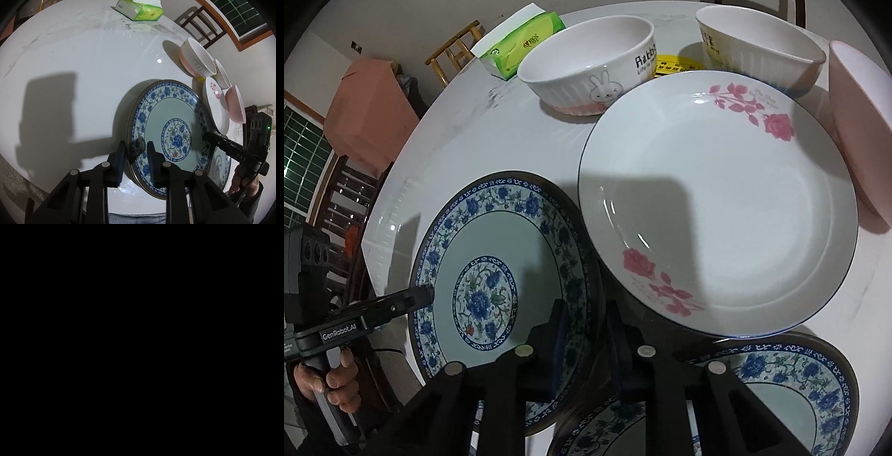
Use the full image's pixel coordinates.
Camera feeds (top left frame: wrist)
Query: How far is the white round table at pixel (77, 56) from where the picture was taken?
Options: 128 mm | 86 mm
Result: 128 mm
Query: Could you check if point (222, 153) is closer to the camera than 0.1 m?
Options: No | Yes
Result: No
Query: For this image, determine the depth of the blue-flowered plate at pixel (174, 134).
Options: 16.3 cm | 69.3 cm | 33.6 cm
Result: 16.3 cm
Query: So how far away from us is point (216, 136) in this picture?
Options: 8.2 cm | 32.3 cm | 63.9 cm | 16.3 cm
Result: 16.3 cm
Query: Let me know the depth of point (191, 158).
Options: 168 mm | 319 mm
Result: 168 mm
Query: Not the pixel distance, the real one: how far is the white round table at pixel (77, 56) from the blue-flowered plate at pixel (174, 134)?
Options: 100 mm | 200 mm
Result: 200 mm
